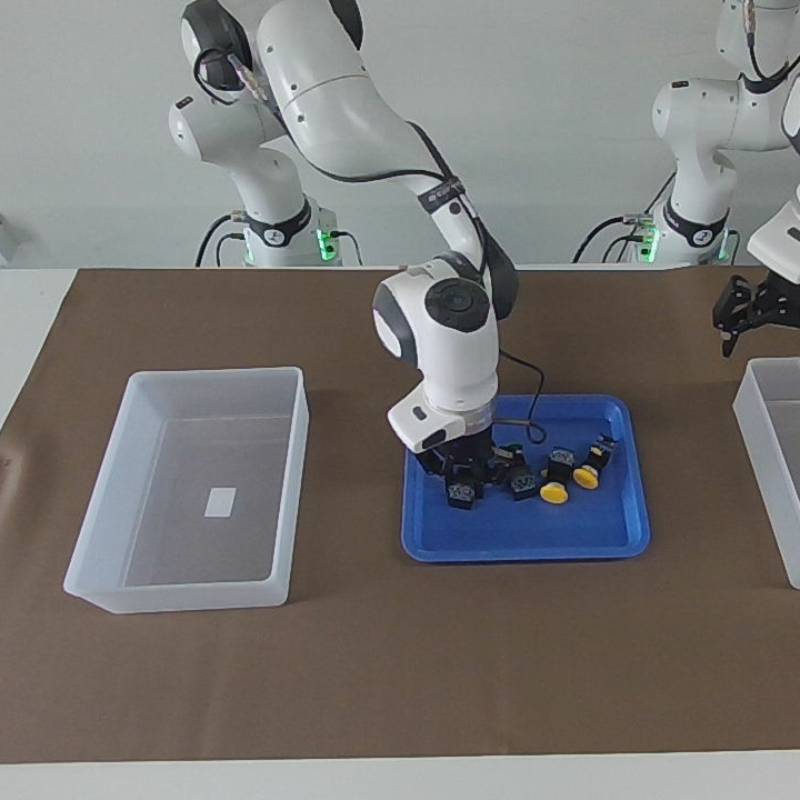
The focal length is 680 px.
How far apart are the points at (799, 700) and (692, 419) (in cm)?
41.4
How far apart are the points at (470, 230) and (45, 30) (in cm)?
129.7
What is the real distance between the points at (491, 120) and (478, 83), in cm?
10.1
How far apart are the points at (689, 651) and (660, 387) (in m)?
0.416
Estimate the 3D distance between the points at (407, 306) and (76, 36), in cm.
130.0
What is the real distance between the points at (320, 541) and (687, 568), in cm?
49.8
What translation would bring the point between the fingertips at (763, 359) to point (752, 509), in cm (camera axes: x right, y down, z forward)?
4.6, 20.3, 15.7
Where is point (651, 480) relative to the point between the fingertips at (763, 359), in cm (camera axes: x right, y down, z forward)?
-9.2, 16.5, 18.2
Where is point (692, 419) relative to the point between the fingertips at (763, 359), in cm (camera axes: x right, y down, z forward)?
-1.2, 7.8, 25.1
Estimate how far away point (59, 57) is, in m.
1.529
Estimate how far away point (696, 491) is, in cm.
98.7
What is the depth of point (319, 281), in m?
1.218
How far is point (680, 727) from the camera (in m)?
0.801
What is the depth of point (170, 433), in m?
1.019
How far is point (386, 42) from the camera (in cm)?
153.4
